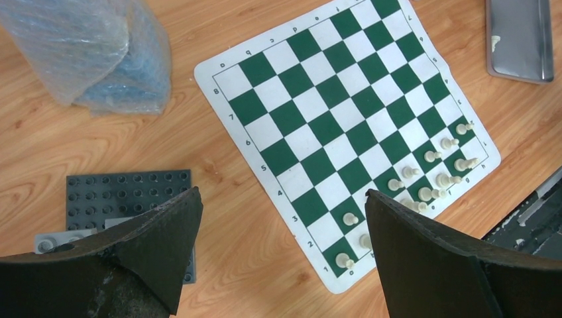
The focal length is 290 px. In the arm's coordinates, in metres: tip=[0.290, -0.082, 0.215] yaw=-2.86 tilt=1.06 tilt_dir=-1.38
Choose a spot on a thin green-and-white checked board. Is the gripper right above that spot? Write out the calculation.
Thin green-and-white checked board: pixel (334, 94)
Spot straight below the gripper: (254, 203)
Gap right in the image ~ 0.103 m
Gap up in the image ~ 0.147 m
Image right, in the arm's axes = (cos(yaw), sin(yaw)) = (cos(-2.86), sin(-2.86)) = (-0.961, -0.278)
Image up, in the arm's axes = (-sin(yaw), cos(yaw)) = (0.278, -0.961)
Move = gap right * image right + gap up * image up = 0.103 * (-0.961, -0.278) + 0.147 * (0.278, -0.961) = (-0.058, -0.170) m
Goal = tip + move = (0.290, -0.082) + (-0.058, -0.170) = (0.232, -0.252) m
Distance to move = sqrt((-0.058)**2 + (-0.170)**2) = 0.180 m
Lined up (within 0.02 m)? 0.180 >= 0.02, so no
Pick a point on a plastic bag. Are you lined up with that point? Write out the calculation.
Plastic bag: pixel (92, 43)
Spot straight below the gripper: (254, 203)
Gap right in the image ~ -0.140 m
Gap up in the image ~ 0.121 m
Image right, in the arm's axes = (cos(yaw), sin(yaw)) = (cos(-2.86), sin(-2.86)) = (-0.961, -0.278)
Image up, in the arm's axes = (-sin(yaw), cos(yaw)) = (0.278, -0.961)
Move = gap right * image right + gap up * image up = -0.140 * (-0.961, -0.278) + 0.121 * (0.278, -0.961) = (0.168, -0.077) m
Goal = tip + move = (0.290, -0.082) + (0.168, -0.077) = (0.458, -0.159) m
Distance to move = sqrt(0.168**2 + (-0.077)**2) = 0.185 m
Lined up (within 0.02 m)? 0.185 >= 0.02, so no
